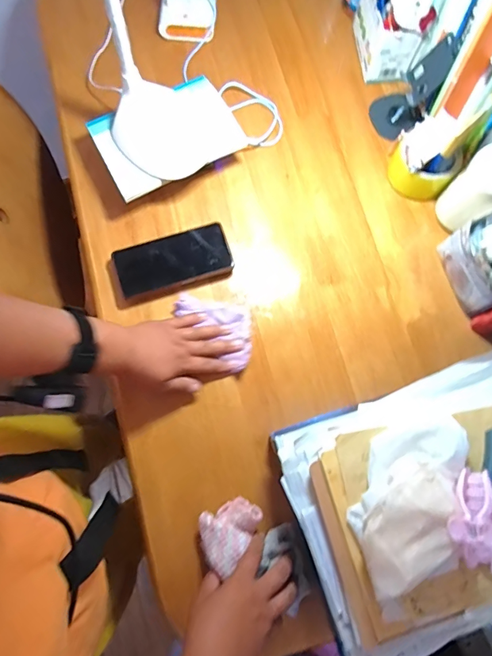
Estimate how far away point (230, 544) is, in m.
0.494
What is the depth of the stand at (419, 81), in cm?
61.4
